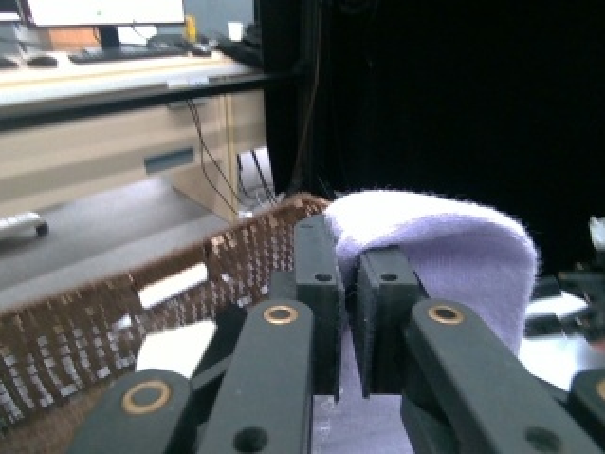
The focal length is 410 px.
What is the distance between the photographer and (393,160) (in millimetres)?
1637

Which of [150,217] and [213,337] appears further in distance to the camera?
[150,217]

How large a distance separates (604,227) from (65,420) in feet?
1.753

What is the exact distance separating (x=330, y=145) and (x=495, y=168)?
668mm

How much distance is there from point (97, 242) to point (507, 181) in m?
1.653

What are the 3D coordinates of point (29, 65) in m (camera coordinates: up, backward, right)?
(0.544, -1.358, -0.921)

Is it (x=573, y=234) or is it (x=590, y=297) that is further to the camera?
(x=573, y=234)

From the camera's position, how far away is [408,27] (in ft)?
4.626

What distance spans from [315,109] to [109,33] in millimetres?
851

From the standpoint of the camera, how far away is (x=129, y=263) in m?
1.669

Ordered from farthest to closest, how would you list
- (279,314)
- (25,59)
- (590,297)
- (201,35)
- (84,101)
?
1. (201,35)
2. (25,59)
3. (84,101)
4. (590,297)
5. (279,314)

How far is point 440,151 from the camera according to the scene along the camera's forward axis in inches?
57.76

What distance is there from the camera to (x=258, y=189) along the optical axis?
207.9cm

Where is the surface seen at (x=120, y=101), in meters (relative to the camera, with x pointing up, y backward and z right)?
(0.363, -1.177, -0.528)

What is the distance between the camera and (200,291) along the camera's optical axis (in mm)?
453

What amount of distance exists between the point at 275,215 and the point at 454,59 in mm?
1108

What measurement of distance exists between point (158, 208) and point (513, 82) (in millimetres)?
1648

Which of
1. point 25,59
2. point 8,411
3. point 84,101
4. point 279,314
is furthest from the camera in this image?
point 25,59

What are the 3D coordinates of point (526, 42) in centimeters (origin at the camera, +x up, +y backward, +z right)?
(51.5, -115.6, 62.6)

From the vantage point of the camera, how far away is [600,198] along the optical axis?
1140mm

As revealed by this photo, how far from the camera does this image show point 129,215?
202.1 cm

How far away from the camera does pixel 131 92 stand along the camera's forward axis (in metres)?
1.260

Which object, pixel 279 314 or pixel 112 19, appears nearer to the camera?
pixel 279 314
